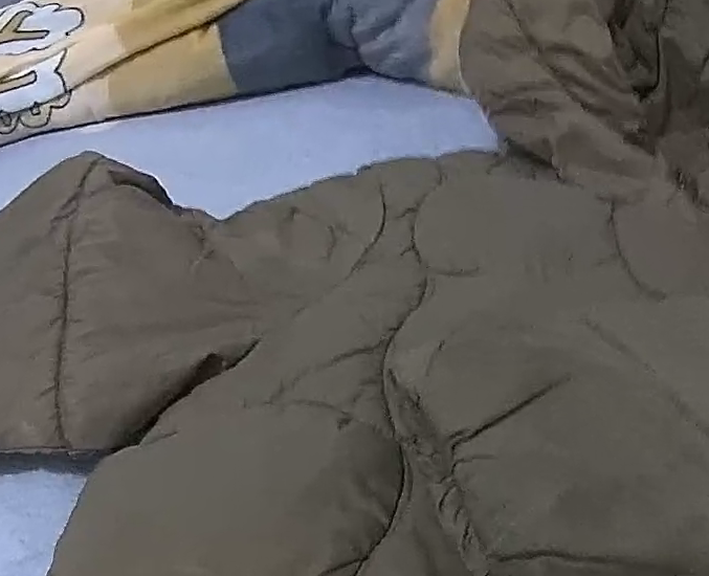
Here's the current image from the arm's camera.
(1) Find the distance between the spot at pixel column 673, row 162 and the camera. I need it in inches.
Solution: about 14.5 in
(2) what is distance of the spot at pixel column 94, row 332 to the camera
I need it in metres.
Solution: about 0.227 m
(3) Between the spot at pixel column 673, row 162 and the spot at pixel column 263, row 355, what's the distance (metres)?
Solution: about 0.292 m
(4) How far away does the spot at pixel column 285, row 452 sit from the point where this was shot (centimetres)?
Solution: about 18.8 cm
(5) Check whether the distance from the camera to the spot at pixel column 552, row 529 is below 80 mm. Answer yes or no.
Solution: no
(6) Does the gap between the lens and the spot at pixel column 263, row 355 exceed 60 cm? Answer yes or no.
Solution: no
